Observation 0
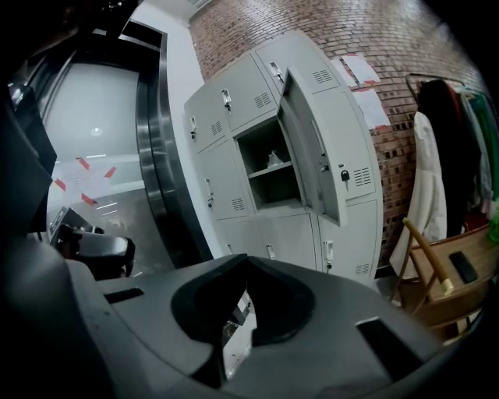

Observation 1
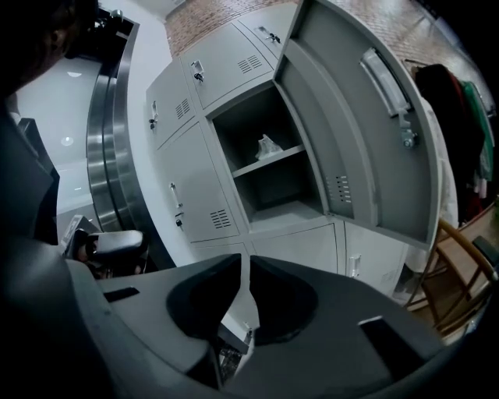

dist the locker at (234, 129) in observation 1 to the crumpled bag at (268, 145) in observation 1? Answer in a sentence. It comes to 0.279 m.
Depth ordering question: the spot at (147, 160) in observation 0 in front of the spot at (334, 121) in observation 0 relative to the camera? Nope.
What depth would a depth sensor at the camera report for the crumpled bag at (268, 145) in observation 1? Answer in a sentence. The depth is 0.384 m.
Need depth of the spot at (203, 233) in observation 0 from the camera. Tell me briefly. 0.725 m from the camera.
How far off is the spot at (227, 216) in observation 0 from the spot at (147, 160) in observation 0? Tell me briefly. Looks like 0.692 m.
